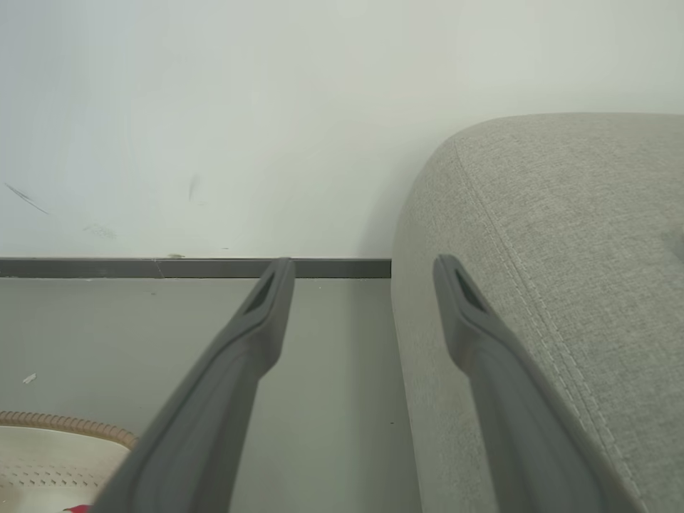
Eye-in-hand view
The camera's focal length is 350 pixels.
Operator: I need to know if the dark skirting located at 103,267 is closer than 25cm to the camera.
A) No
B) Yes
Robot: A
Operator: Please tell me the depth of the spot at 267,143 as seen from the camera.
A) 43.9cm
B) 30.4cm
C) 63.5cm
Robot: A
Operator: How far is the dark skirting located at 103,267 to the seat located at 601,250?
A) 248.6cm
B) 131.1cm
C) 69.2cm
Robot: C
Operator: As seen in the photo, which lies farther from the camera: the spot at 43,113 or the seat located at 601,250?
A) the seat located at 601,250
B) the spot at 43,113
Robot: B
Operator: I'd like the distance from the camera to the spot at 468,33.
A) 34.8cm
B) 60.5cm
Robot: A
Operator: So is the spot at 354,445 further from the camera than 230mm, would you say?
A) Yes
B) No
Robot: A
